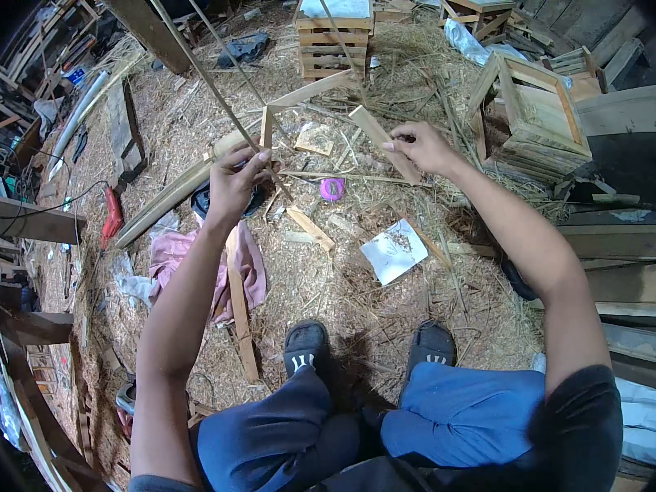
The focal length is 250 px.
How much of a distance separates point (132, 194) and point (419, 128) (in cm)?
96.1

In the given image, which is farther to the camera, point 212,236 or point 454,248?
point 454,248

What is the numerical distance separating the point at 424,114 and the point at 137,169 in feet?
3.341

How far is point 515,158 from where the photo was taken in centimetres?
47.8

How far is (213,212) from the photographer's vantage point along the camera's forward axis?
1.106ft

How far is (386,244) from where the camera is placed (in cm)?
58.4

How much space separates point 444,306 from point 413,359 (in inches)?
5.90

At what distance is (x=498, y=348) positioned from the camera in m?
0.507

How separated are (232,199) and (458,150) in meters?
0.606

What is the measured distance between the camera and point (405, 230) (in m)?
0.581

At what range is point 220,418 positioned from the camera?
0.208 meters

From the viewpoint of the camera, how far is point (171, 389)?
222 millimetres

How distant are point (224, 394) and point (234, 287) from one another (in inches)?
12.83

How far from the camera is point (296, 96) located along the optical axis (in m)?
0.477

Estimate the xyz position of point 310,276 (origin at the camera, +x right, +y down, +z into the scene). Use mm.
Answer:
(-42, 76, 619)

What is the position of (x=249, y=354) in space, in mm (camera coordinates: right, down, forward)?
(-205, 278, 586)

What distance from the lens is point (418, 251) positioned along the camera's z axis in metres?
0.575

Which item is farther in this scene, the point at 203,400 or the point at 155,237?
the point at 155,237

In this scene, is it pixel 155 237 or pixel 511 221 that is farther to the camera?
pixel 155 237

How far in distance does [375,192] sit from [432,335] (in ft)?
1.259

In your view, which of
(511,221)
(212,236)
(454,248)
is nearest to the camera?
(511,221)

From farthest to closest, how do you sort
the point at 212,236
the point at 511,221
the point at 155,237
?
1. the point at 155,237
2. the point at 212,236
3. the point at 511,221

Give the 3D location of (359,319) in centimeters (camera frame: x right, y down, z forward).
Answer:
(7.6, 17.7, 58.7)
